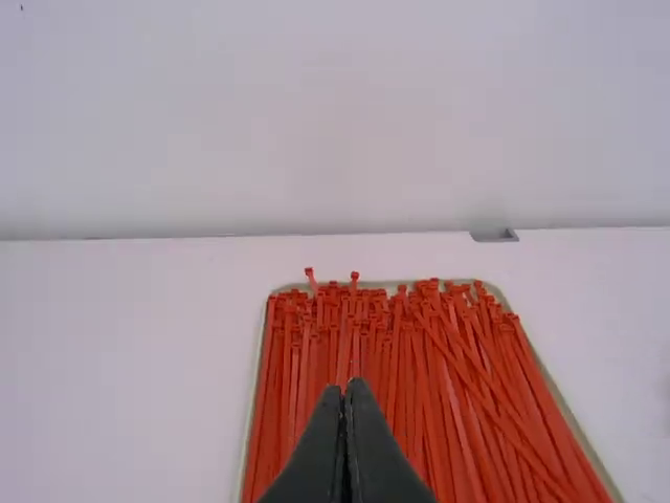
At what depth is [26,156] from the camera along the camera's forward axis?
51.8 centimetres

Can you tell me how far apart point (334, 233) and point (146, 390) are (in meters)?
0.331

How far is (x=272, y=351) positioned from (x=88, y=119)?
37.7cm

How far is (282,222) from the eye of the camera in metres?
0.594

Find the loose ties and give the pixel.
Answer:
(419, 357)

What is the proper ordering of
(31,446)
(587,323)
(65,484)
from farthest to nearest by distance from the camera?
(587,323), (31,446), (65,484)

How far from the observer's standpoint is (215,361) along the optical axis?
0.384 m

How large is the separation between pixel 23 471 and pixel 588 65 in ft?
2.303

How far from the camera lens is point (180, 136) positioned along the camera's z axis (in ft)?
1.702

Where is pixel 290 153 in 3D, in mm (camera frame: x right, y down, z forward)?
(-71, -135, 541)

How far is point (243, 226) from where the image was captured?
0.593 m

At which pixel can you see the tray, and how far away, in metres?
(260,366), 0.378 metres

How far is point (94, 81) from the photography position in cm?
47.7

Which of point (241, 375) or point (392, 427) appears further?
point (241, 375)

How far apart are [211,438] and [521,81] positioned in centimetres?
52.6

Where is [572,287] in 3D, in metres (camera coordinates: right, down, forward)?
(0.274, 0.039, 0.487)

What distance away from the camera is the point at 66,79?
0.474 m

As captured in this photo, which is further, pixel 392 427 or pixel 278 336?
pixel 278 336

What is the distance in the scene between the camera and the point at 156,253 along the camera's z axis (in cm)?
53.5
